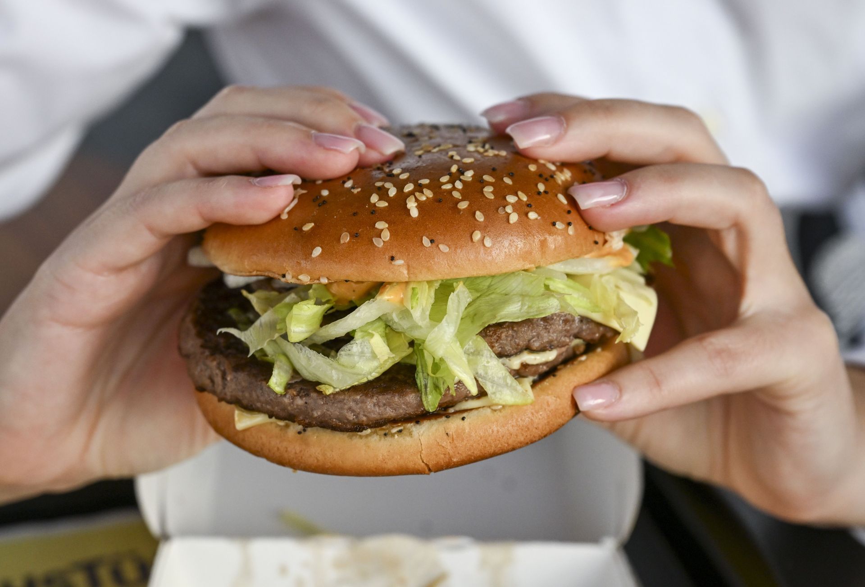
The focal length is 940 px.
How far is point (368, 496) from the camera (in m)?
0.304
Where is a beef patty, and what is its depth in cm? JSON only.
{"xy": [357, 400], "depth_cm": 20.6}
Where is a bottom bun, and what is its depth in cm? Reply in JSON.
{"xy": [425, 434], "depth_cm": 20.5}
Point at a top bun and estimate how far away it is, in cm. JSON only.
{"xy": [442, 225], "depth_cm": 19.5}
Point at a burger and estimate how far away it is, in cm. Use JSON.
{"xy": [415, 311], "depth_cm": 20.2}
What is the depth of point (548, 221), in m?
0.201
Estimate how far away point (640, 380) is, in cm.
21.4
